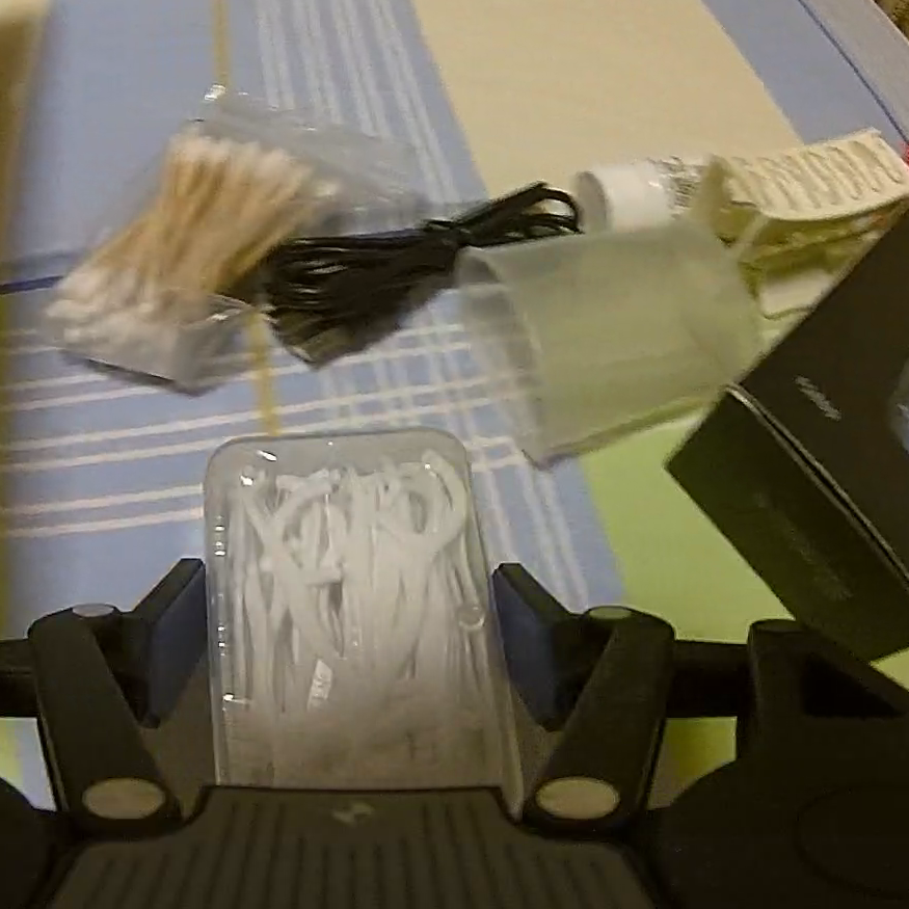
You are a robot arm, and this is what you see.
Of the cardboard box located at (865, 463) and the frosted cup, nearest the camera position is the cardboard box.
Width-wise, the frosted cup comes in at 2.1 inches.
